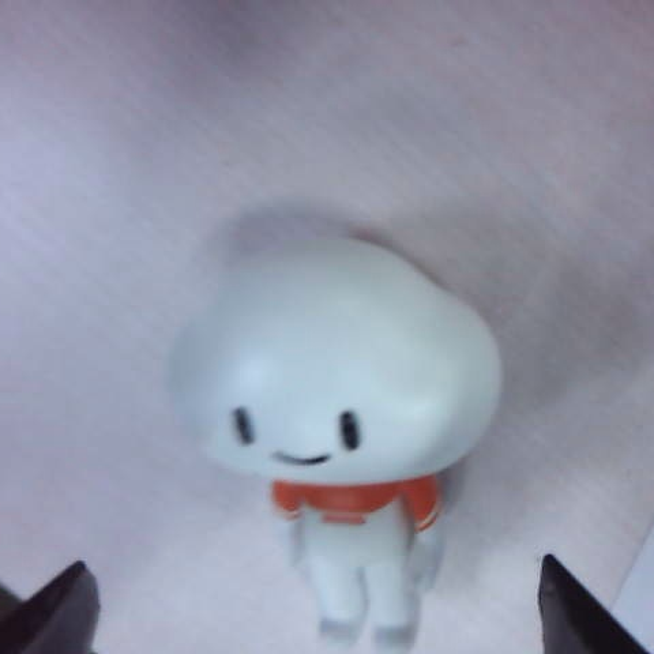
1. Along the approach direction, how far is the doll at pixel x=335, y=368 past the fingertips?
0.013 meters
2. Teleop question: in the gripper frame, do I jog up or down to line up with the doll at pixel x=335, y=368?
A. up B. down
A
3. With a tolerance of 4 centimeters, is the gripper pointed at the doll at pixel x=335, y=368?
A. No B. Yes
B
